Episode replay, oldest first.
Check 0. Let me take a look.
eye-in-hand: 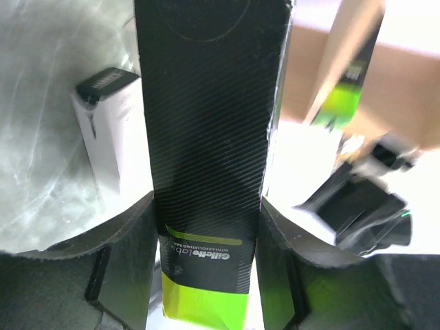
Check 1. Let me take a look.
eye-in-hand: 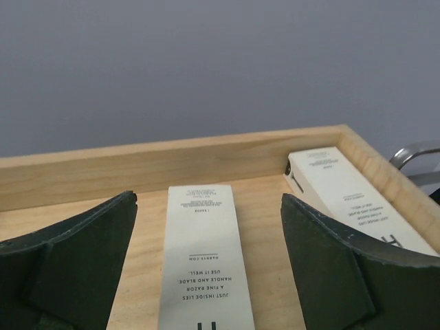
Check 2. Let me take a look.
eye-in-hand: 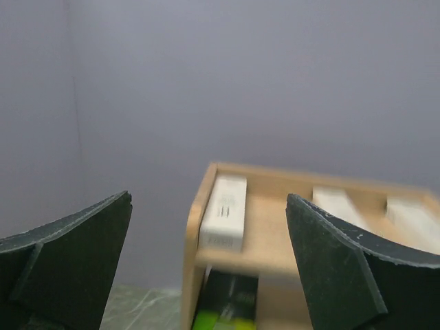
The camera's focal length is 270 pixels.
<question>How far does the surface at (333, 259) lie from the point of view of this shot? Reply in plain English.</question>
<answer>From the look of it, the surface at (333, 259) is 8.7 centimetres from the camera.</answer>
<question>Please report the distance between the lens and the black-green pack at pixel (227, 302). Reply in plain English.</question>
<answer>From where the picture was taken, the black-green pack at pixel (227, 302) is about 47.0 centimetres away.</answer>
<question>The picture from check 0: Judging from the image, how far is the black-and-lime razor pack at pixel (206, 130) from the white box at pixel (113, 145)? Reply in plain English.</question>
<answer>The vector from the black-and-lime razor pack at pixel (206, 130) to the white box at pixel (113, 145) has a length of 16.9 centimetres.</answer>
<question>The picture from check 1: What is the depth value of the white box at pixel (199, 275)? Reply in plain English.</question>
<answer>The distance from the camera to the white box at pixel (199, 275) is 17.5 centimetres.</answer>
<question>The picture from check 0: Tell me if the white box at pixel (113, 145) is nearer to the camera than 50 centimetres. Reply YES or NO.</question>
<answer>YES</answer>
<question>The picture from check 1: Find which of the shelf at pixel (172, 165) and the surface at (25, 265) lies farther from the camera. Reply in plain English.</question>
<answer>Of the shelf at pixel (172, 165) and the surface at (25, 265), the one sitting further away is the shelf at pixel (172, 165).</answer>
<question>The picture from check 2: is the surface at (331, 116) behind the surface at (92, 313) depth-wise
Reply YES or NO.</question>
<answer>YES</answer>
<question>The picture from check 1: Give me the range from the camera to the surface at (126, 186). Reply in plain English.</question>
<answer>The estimated depth of the surface at (126, 186) from the camera is 26.7 centimetres.</answer>
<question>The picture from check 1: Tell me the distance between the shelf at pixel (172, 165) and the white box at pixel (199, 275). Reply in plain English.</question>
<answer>In the real scene, the shelf at pixel (172, 165) and the white box at pixel (199, 275) are separated by 11.8 centimetres, point to point.</answer>
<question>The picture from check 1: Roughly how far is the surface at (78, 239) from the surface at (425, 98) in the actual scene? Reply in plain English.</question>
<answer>The Euclidean distance from the surface at (78, 239) to the surface at (425, 98) measures 64.1 centimetres.</answer>
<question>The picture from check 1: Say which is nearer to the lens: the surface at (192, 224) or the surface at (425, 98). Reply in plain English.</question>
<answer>Of the surface at (192, 224) and the surface at (425, 98), nearest the camera position is the surface at (192, 224).</answer>
